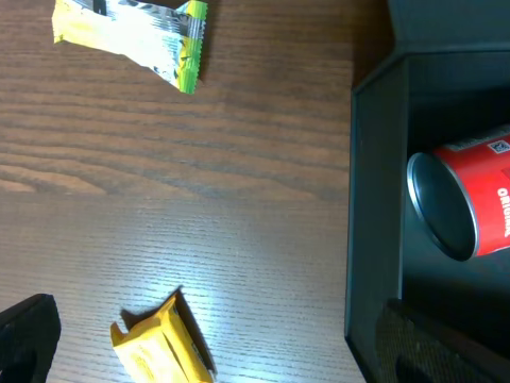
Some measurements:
Q1. how far is the can away from the gripper tips
(Unit: inches) Format: JSON
A1. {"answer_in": 6.4}

Q2. In the gripper's own frame, what's the up/down move from the current aim to the yellow packet at (x=155, y=350), in inches? Format: JSON Use signs: + is up.
A2. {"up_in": -5.4}

Q3. remaining TCP advance to the yellow packet at (x=155, y=350), in inches? Format: JSON
A3. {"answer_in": 3.9}

Q4. Is the yellow packet at (x=155, y=350) right of the gripper or left of it? Format: JSON
A4. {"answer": "left"}

